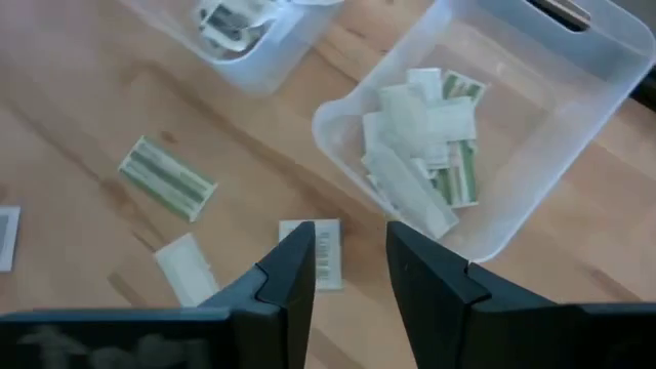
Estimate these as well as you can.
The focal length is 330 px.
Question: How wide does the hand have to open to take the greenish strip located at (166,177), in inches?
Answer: 1.5 inches

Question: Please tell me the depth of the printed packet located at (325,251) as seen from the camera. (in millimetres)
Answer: 274 millimetres

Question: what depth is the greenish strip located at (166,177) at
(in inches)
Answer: 11.7 inches

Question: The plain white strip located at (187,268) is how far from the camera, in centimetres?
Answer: 28.2 centimetres

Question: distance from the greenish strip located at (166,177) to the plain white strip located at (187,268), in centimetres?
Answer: 8.2 centimetres

